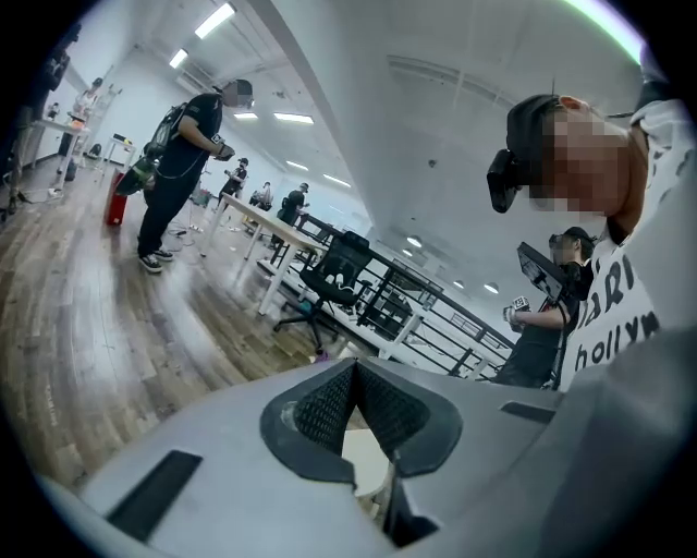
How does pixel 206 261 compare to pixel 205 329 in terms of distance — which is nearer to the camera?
pixel 205 329

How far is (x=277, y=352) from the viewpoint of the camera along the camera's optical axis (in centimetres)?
107.1

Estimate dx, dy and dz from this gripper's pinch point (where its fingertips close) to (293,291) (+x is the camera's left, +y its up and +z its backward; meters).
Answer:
(0.814, -0.118, -2.061)

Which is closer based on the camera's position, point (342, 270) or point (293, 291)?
point (342, 270)

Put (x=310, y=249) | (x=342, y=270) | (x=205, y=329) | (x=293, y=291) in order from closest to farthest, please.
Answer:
(x=205, y=329)
(x=310, y=249)
(x=342, y=270)
(x=293, y=291)

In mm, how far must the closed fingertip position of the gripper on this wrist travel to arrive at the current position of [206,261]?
2153

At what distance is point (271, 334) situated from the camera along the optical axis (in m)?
1.206

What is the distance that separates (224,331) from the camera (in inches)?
36.66

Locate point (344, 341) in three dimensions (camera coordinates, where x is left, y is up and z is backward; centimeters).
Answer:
(8.6, -68.4, -172.7)

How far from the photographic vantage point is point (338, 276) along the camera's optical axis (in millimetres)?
1705

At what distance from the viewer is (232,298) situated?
1.284 metres

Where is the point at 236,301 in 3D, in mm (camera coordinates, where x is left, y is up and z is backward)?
(1031, -200, -1287)

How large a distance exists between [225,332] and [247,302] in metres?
0.480

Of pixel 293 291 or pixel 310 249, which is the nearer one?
pixel 310 249

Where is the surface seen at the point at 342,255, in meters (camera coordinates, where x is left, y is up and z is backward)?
(0.112, 0.262, -1.817)

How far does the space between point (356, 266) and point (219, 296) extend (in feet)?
4.529

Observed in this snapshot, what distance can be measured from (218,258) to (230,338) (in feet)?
4.297

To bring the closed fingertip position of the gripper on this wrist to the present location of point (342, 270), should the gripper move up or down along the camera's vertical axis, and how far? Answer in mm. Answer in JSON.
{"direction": "up", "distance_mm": 141}

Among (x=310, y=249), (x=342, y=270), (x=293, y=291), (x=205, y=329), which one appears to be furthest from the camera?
(x=293, y=291)

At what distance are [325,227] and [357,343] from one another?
60.35 inches

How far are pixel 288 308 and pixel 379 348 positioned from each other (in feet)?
3.788

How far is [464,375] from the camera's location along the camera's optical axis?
5.761ft

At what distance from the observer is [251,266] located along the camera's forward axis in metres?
2.079

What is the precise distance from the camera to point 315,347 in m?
1.371

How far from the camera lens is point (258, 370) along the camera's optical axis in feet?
2.789

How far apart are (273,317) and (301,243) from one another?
2.403 feet
